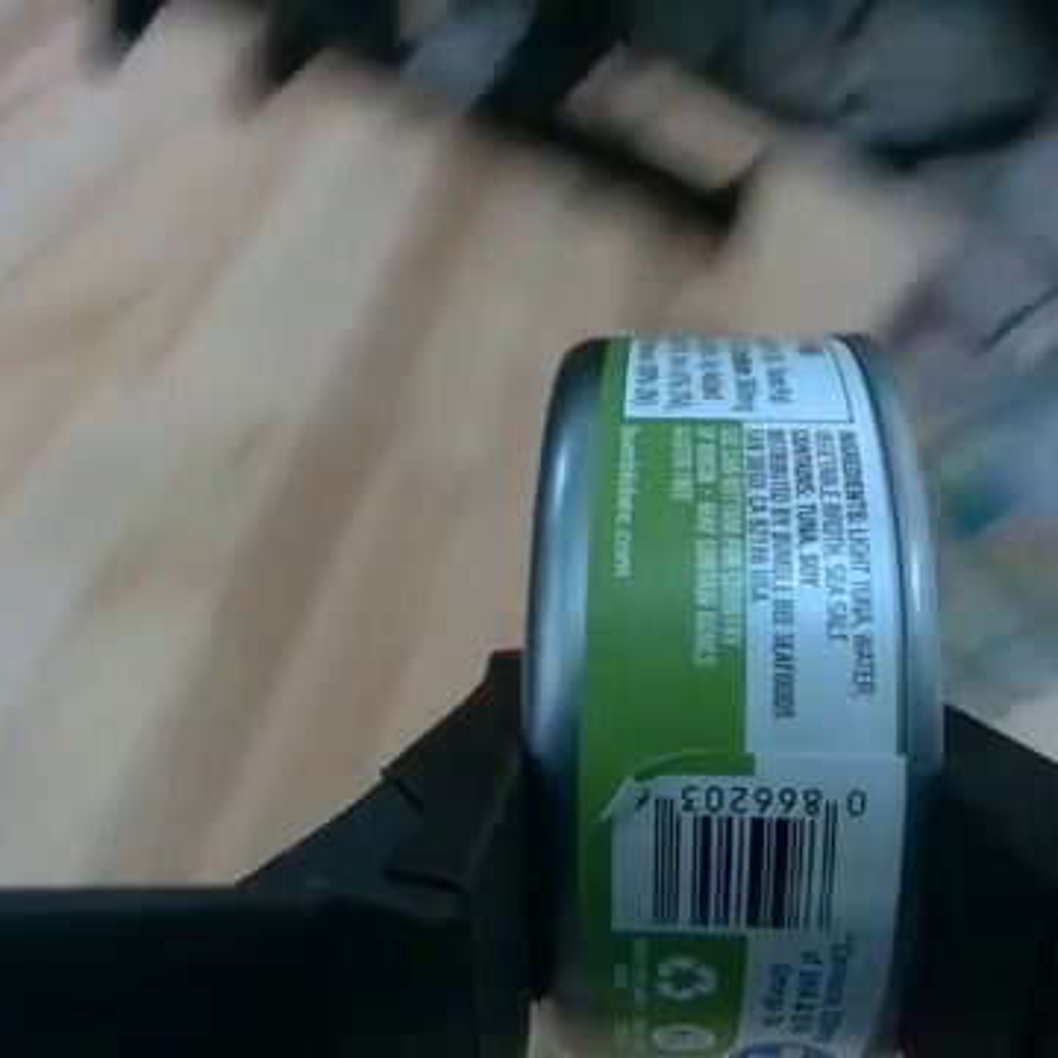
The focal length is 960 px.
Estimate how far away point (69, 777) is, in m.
0.338
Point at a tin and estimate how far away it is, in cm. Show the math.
Pixel: (736, 618)
Edge pixels: (524, 696), (938, 696)
Size in the image = 938 - 524 = 414 px
Physical size ~ 3.5 cm
Distance from the camera = focal length * physical size / size in the image = 960 * 3.5 / 414 = 8.1 cm
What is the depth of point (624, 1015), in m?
0.085
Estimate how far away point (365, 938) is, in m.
0.041
